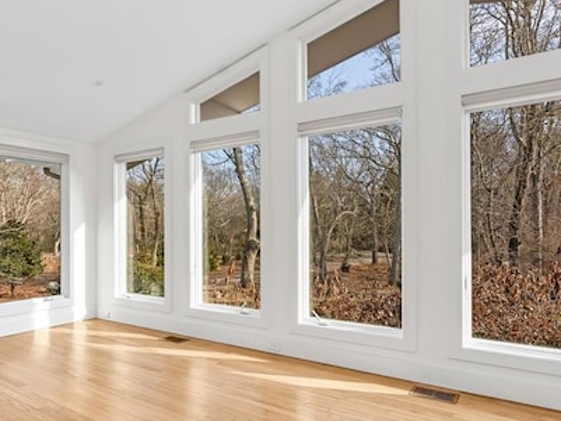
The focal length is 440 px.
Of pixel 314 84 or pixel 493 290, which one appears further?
pixel 314 84

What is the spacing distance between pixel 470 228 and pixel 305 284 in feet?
5.14

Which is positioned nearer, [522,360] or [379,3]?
[522,360]

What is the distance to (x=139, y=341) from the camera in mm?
4686

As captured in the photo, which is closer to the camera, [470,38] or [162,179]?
[470,38]

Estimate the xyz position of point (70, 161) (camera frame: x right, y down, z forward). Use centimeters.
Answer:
(-283, -65, 576)

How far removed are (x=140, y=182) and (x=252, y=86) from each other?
205cm

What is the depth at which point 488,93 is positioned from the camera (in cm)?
341

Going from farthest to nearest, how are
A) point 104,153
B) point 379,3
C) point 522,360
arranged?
point 104,153 → point 379,3 → point 522,360

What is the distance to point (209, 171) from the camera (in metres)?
5.12

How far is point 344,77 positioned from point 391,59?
44cm

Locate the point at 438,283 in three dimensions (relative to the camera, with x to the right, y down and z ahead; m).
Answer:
(1.24, 0.58, 3.50)

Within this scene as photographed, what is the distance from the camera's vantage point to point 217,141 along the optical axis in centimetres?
495

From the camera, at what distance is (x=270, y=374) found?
3688mm

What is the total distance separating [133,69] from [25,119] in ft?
5.03

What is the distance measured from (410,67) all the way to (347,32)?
2.77ft

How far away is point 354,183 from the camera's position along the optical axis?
13.5ft

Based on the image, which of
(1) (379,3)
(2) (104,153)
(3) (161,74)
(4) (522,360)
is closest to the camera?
(4) (522,360)

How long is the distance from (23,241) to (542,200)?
5.47 metres

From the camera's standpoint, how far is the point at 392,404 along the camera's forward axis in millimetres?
3069

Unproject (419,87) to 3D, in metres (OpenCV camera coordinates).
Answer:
(1.11, -0.99, 3.65)

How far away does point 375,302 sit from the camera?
3.97 m

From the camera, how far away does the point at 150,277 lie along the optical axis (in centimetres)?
554
